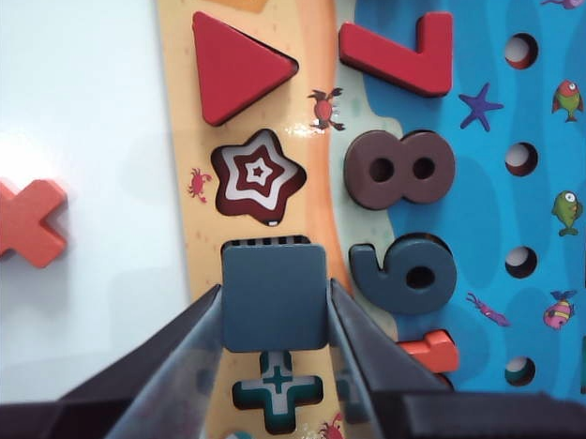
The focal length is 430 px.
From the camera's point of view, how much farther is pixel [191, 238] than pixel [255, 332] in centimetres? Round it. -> approx. 3 centimetres
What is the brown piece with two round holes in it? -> A number 8
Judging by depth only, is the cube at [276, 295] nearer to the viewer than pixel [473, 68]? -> yes
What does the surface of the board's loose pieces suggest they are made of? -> They seem to be made of painted wood.
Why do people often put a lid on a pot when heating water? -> A lid keeps the heat in, so the water boils faster.
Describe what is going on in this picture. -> A gripper is holding a dark blue-grey block above a colourful puzzle board with an ocean and beach design. Some number and shape pieces are already in the board, while other slots are empty. A reddish cross-shaped piece lies on the white surface to the left.
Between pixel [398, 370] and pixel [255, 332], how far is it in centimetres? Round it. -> approx. 6 centimetres
